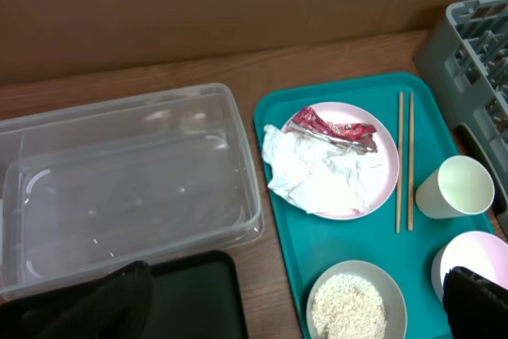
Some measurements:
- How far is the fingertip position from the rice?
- roughly 333 mm
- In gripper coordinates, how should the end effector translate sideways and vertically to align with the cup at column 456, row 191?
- 213 mm right, 135 mm down
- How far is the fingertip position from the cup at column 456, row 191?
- roughly 383 mm
